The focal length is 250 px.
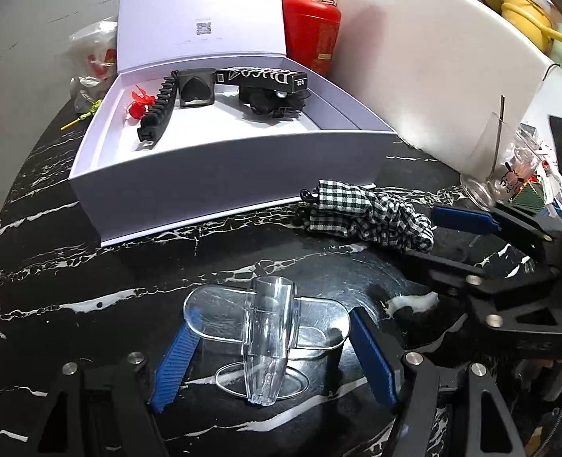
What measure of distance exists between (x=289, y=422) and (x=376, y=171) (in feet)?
0.637

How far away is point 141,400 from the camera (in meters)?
0.049

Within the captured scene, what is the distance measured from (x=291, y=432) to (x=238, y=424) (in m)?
0.026

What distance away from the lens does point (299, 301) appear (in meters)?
0.109

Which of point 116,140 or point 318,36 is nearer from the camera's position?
point 116,140

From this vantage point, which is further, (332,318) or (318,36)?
(318,36)

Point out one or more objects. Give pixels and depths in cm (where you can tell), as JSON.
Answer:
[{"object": "red canister", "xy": [311, 33]}, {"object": "black-and-white checked hair clip", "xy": [369, 215], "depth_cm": 15.3}, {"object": "white box", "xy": [230, 169], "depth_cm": 13.8}, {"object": "white-veined black marble table", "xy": [114, 277], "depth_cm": 12.3}]

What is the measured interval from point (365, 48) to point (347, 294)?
1.103 feet

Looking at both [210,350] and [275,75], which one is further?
[275,75]

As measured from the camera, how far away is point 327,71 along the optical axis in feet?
1.109

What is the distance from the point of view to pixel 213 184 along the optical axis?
141 millimetres

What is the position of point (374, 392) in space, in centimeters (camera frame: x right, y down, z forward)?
(3.6, 6.1, 7.2)

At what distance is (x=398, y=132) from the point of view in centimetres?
29.7

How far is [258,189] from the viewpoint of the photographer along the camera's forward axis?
0.160 meters

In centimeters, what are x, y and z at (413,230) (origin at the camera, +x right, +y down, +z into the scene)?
(8.7, 0.0, 14.4)

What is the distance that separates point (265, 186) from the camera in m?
0.161

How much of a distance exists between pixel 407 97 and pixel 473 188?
146 millimetres

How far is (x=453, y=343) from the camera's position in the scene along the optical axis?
5.00 inches
